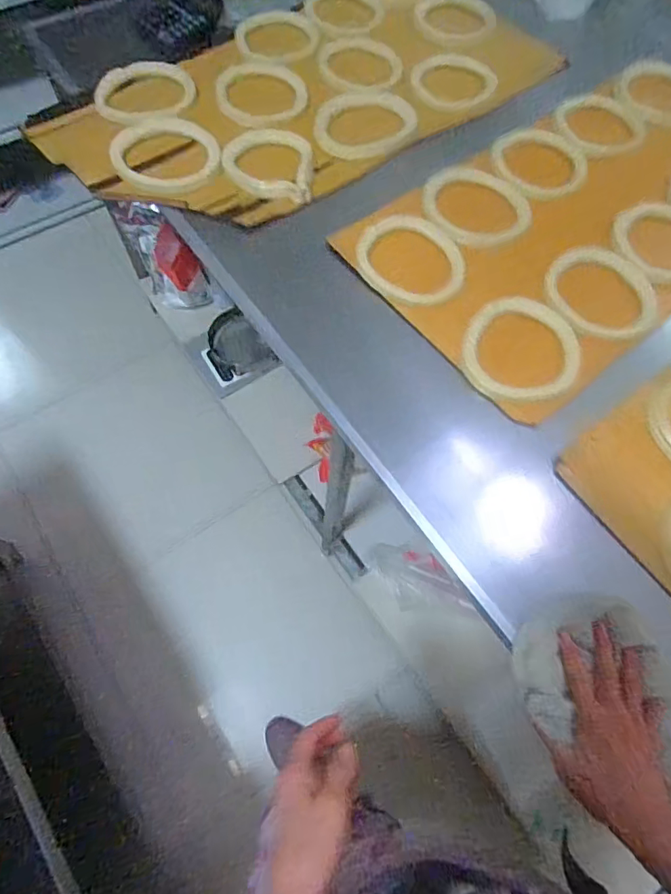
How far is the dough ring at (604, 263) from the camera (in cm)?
70.8
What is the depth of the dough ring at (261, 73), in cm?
90.5
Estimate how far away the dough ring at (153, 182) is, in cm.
80.2
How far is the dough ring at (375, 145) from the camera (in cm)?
85.2
